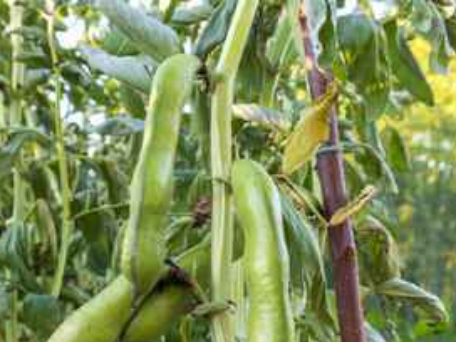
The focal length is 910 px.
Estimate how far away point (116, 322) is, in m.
0.48
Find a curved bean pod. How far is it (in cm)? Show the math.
Position in the image: (155, 175)
Opposite edges: (131, 302), (178, 54)
Size in the image = sqrt((178 - 131)^2 + (302 - 54)^2) = 252 px
Real size: about 12.5 cm
Distance from the camera = focal length * real size / size in the image = 910 * 12.5 / 252 = 45.1 cm
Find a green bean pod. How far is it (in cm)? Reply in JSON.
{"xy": [264, 321], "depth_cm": 43.3}
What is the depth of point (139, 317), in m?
0.48
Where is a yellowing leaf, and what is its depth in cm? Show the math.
Position in the image: (309, 131)
Opposite edges: (285, 173), (336, 84)
Size in the image = sqrt((336 - 285)^2 + (173 - 84)^2) = 103 px
Real size: about 5.3 cm
Distance from the camera = focal length * real size / size in the image = 910 * 5.3 / 103 = 46.8 cm
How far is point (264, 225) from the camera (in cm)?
43.7
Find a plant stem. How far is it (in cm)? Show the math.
Position in the image: (61, 155)
Opposite edges: (54, 4), (57, 295)
Size in the image = sqrt((57 - 54)^2 + (295 - 4)^2) = 291 px
Real size: about 22.7 cm
Distance from the camera = focal length * real size / size in the image = 910 * 22.7 / 291 = 71.0 cm
